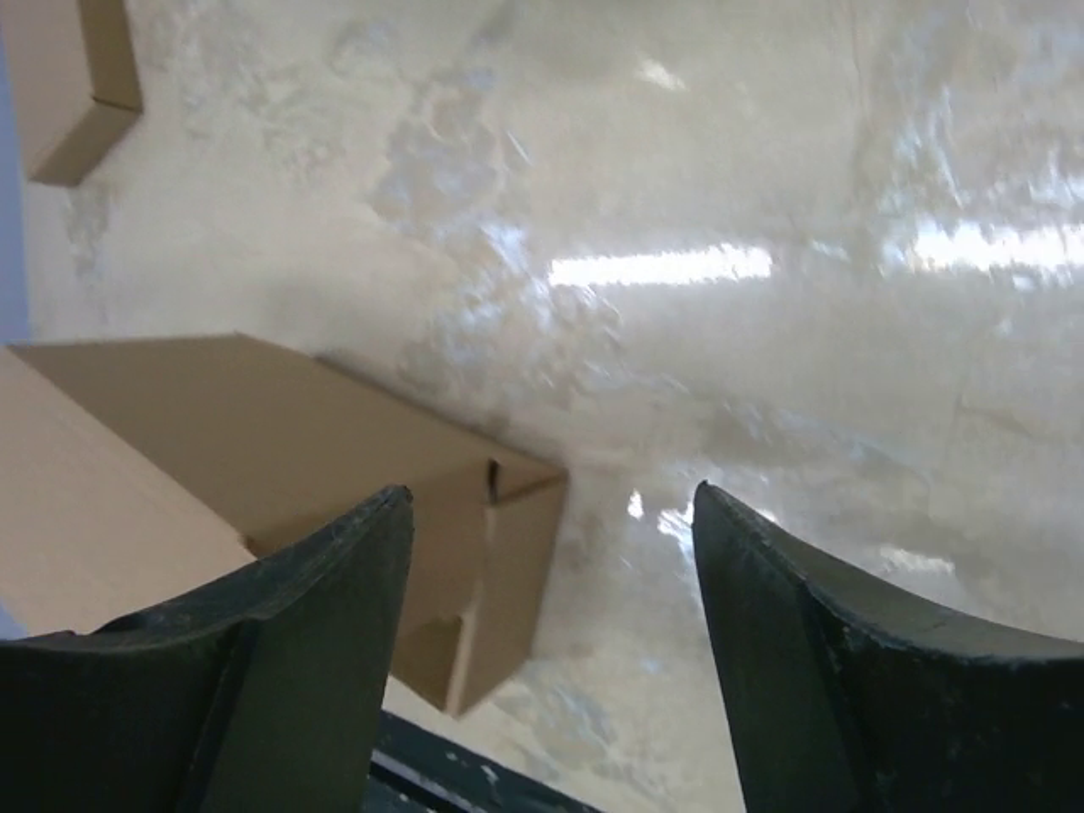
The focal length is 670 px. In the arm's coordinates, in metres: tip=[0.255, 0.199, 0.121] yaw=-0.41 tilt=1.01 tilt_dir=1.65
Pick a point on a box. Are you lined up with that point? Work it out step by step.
Box: at (166, 461)
Where the gripper would land if lowered straight down: (731, 460)
Gap right in the image ≈ -0.113 m
Gap up in the image ≈ 0.003 m
Image right, in the arm's axes = (cos(yaw), sin(yaw)) = (cos(-0.41), sin(-0.41)) = (0.917, -0.399)
Image up, in the arm's axes = (-sin(yaw), cos(yaw)) = (0.399, 0.917)
Move = gap right × image right + gap up × image up = -0.113 × (0.917, -0.399) + 0.003 × (0.399, 0.917) = (-0.102, 0.048) m
New position = tip + move = (0.255, 0.199) + (-0.102, 0.048) = (0.153, 0.247) m
Distance to move = √((-0.102)² + 0.048²) = 0.113 m
Lined up (within 0.02 m)? 0.113 ≥ 0.02, so no
